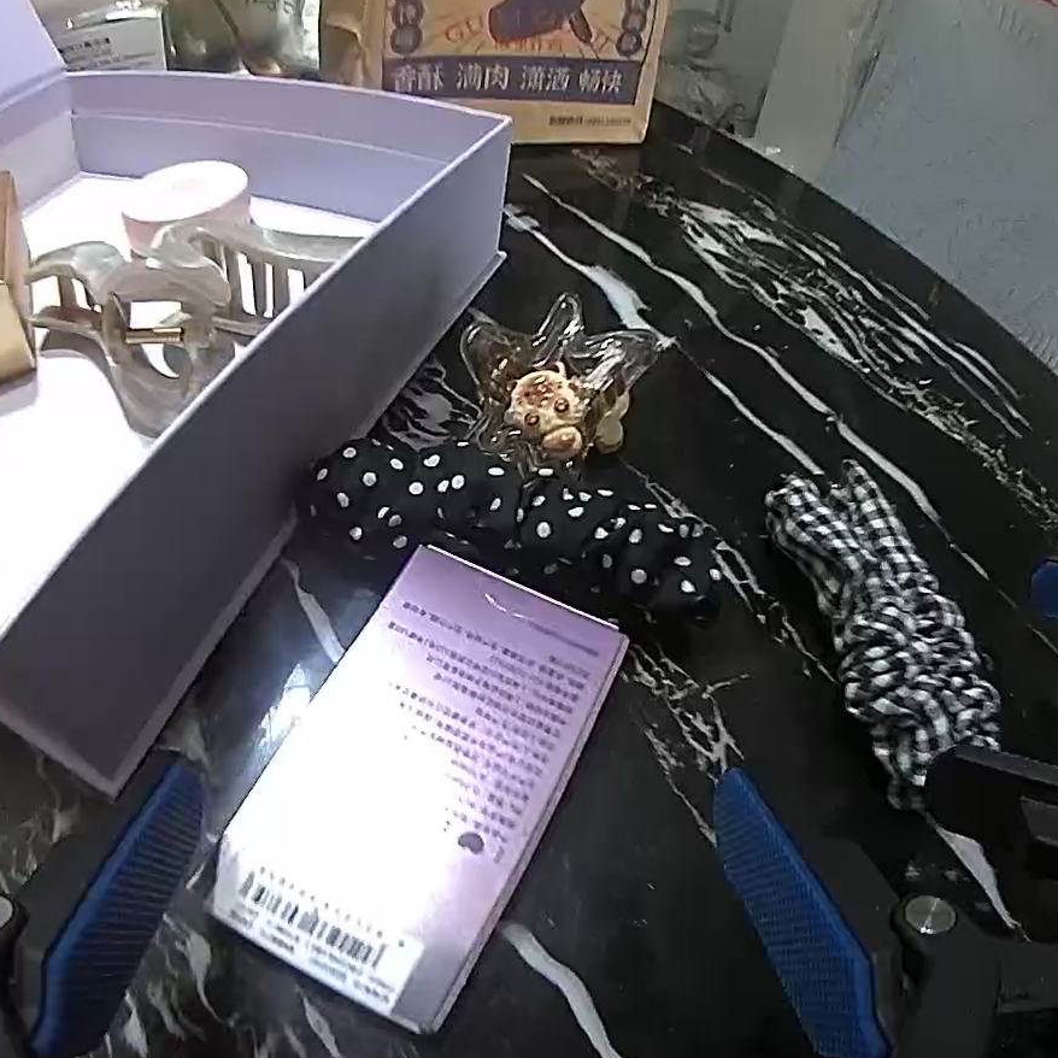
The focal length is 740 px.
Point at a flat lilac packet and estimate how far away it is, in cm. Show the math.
Location: (425, 781)
Edge pixels: (301, 716), (537, 843)
Span in pixels = √((537 - 301)² + (843 - 716)²) = 268 px
Real span ≈ 5.0 cm
Depth = focal length · real span / span in pixels = 740 · 5.0 / 268 = 13.8 cm
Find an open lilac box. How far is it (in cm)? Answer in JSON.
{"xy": [116, 513], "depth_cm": 11.4}
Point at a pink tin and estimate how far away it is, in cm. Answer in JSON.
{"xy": [189, 198], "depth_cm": 23.5}
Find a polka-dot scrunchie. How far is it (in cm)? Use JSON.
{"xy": [513, 525], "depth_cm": 16.1}
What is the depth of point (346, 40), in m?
0.29
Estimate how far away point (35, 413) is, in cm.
19.7
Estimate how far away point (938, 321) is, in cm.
27.6
